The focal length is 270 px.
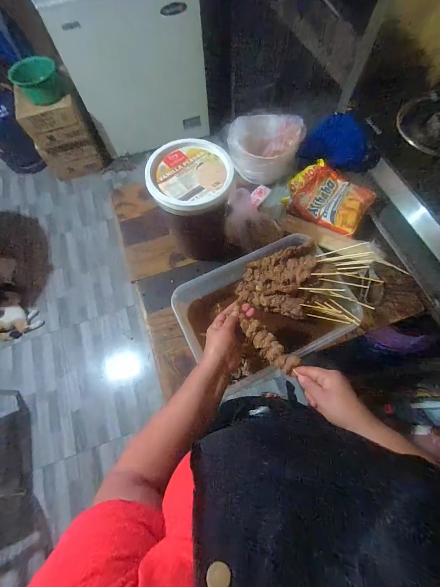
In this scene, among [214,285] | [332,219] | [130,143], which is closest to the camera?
[214,285]

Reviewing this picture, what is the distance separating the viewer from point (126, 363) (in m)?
1.371

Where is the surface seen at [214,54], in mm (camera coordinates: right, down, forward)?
(-33, -1352, 1502)

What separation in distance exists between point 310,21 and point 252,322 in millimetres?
1089

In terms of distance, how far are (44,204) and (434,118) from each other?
197.1 cm

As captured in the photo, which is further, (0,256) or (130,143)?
(130,143)

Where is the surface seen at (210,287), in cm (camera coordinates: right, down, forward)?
(-2.3, -1.5, 62.6)

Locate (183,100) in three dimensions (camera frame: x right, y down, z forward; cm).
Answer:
(-22.9, -121.6, 166.9)

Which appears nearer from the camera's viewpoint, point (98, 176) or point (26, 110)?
point (26, 110)

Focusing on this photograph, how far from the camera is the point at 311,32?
0.911 metres

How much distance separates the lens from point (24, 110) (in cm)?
140.9

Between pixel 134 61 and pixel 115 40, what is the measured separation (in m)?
0.128

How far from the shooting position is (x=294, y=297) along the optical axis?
1.924ft

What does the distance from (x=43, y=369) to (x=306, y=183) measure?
145.4cm

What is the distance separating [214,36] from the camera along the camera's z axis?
1.431 meters

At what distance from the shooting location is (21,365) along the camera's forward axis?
52.74 inches

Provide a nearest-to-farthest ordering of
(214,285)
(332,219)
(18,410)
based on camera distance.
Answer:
(214,285) → (332,219) → (18,410)

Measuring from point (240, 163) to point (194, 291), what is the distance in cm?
42.2

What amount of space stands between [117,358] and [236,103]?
171.1cm

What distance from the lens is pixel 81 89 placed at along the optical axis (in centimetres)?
143.8

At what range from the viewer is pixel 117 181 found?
182.4cm

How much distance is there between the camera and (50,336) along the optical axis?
1.395 metres

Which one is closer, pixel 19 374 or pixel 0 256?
pixel 19 374
